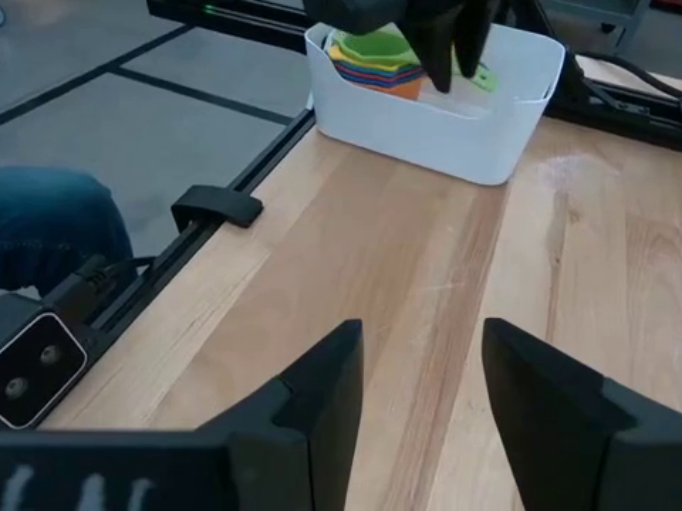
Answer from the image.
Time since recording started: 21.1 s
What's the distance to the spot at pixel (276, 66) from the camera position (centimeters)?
237.8 cm from the camera.
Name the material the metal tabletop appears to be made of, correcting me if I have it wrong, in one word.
Wood
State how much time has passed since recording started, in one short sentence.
21.1 s have passed since recording started.
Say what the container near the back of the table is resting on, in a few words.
On the wooden tabletop.
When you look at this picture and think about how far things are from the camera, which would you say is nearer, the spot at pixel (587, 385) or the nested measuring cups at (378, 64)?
That would be the spot at pixel (587, 385).
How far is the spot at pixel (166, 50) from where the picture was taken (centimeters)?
245.8 cm, roughly.
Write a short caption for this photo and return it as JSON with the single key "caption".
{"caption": "A robot gripper reaches into a white bin of colorful nested cups on a wooden table"}
